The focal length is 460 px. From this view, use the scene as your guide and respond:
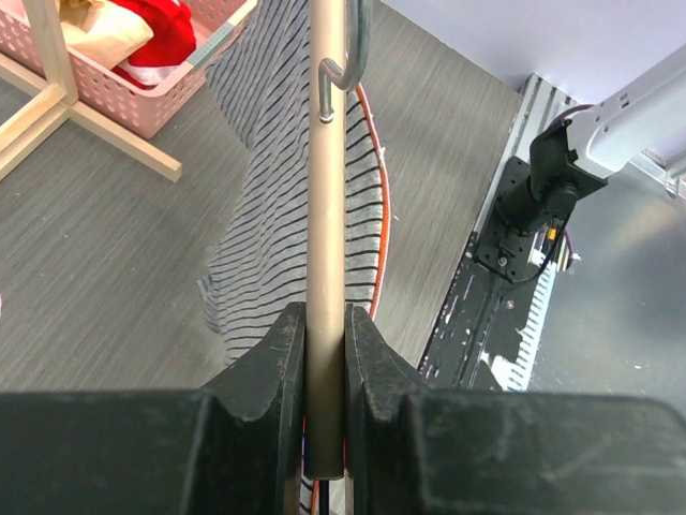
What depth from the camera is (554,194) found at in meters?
0.522

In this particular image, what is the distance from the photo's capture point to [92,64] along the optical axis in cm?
42.8

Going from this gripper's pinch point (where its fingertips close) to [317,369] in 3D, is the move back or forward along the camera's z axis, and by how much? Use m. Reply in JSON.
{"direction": "back", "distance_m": 0.036}

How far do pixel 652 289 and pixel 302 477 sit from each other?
0.731m

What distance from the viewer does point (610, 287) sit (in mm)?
653

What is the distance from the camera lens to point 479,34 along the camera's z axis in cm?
78.9

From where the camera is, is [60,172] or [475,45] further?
[475,45]

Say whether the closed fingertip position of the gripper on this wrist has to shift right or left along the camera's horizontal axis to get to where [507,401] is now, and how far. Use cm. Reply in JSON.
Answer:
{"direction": "right", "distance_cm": 2.0}

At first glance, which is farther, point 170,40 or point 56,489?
point 170,40

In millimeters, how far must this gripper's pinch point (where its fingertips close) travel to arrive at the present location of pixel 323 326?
34

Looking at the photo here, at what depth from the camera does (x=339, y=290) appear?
118 millimetres

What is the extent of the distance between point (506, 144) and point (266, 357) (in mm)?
689

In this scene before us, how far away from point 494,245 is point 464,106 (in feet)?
0.776

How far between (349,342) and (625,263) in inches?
27.85

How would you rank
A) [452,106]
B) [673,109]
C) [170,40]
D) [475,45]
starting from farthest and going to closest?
[475,45] > [452,106] > [170,40] > [673,109]

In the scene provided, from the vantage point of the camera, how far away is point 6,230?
418mm

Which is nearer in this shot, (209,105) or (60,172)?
(60,172)

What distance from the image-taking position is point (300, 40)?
16.9 centimetres

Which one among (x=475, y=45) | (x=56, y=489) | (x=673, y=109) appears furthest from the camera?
(x=475, y=45)

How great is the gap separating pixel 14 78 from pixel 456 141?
0.545 metres

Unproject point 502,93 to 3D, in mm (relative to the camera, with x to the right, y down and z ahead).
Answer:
(255, -263, 752)

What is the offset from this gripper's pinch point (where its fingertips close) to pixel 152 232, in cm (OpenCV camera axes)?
(-18.7, -4.4, 31.7)

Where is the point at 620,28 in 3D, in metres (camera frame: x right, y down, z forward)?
(0.411, -0.340, 0.697)

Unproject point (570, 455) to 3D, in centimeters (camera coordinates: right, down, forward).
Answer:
(1.5, 1.3, 3.2)

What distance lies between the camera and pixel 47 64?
421mm

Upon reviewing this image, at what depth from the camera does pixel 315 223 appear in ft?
0.399

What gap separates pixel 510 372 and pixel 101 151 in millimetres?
516
